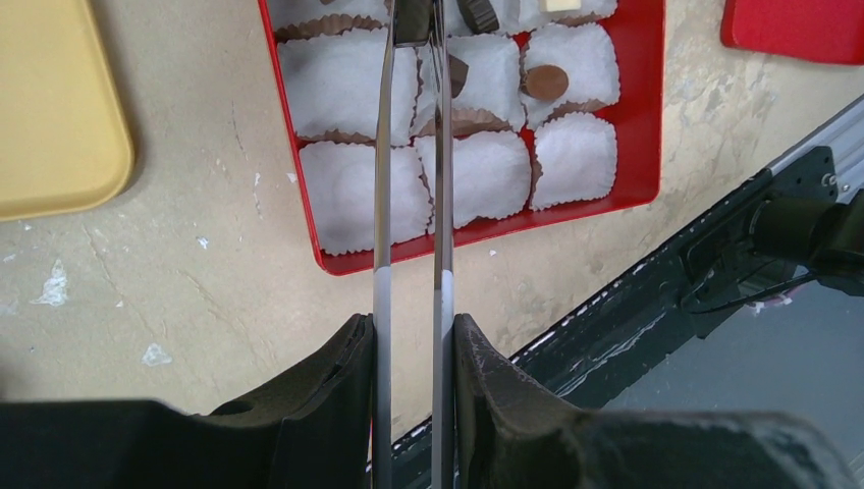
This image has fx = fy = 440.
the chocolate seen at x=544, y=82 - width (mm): 24
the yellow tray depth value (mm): 243
